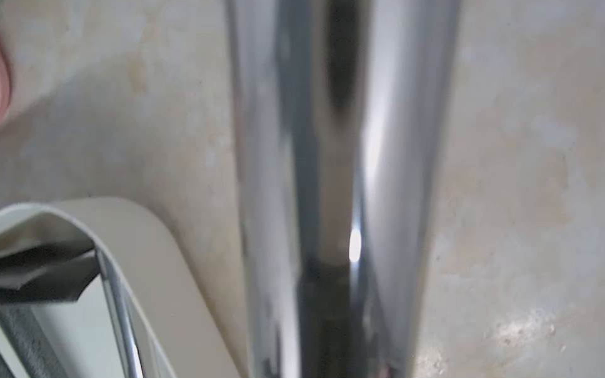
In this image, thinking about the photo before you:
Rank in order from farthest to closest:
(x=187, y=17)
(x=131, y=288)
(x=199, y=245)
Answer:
(x=199, y=245) → (x=187, y=17) → (x=131, y=288)

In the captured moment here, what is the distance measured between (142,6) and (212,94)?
2.50 inches

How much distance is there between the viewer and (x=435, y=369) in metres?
0.271

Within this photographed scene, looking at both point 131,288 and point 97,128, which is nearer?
point 131,288

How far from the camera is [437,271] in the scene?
26.2cm

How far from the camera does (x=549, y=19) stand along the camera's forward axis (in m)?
0.228

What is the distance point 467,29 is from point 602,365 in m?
0.209

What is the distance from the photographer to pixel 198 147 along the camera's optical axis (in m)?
0.292

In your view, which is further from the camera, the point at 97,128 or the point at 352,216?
the point at 97,128

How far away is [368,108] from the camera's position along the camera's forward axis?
0.065 meters

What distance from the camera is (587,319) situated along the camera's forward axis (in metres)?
0.241

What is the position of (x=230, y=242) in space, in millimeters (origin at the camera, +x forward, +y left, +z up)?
(297, 50, -37)

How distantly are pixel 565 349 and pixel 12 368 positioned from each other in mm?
395

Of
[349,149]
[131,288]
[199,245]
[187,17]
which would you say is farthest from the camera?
[199,245]

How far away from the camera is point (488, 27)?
0.237 metres

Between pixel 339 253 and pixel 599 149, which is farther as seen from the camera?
pixel 599 149

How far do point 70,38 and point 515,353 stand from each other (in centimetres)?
35.0

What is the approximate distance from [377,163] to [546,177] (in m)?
0.212

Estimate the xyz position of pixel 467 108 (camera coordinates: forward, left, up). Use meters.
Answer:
(0.245, -0.096, 0.041)

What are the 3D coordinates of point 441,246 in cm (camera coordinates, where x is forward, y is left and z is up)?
(25.9, -8.9, -3.5)

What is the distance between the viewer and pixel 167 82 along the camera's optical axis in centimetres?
29.1

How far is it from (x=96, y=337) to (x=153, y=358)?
0.096 meters

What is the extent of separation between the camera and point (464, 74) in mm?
243
